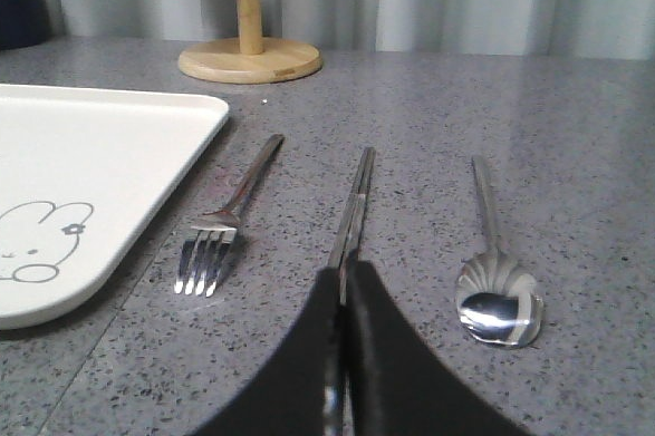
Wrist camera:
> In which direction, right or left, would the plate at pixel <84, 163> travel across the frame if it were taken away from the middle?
left
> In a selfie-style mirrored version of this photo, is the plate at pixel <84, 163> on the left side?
no
